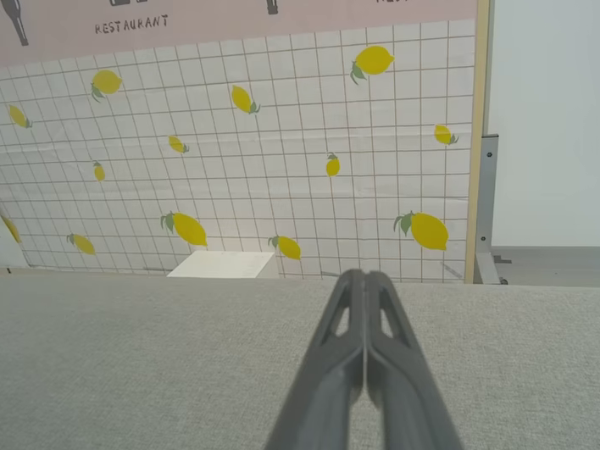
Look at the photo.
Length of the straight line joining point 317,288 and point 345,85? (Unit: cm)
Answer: approx. 52.2 centimetres
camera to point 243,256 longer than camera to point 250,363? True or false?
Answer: true
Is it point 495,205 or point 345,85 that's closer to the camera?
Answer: point 345,85
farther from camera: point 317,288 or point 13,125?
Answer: point 13,125
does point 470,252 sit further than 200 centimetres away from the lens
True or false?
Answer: false
